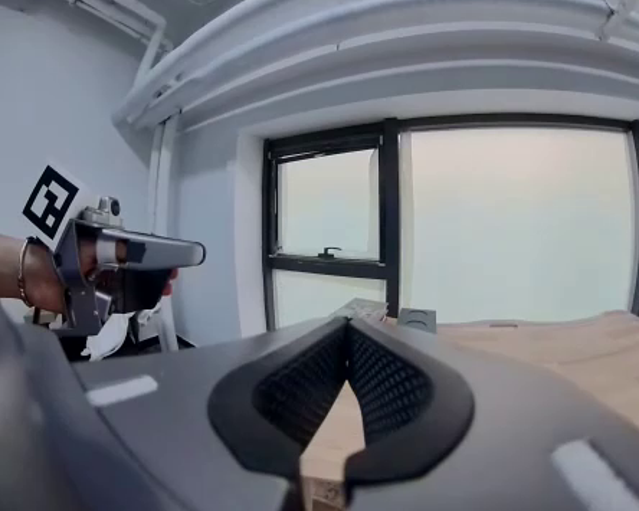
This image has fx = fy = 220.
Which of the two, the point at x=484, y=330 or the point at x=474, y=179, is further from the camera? the point at x=474, y=179
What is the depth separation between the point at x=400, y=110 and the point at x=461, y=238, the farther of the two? 14.8cm
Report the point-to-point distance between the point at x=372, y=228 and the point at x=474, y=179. 66.1cm
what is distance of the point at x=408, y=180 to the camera 112.9cm
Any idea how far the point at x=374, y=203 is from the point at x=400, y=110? 55.4cm
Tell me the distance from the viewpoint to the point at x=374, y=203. 123.6cm
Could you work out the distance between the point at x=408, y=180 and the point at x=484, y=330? 86.3cm
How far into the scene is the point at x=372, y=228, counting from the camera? 127.4cm
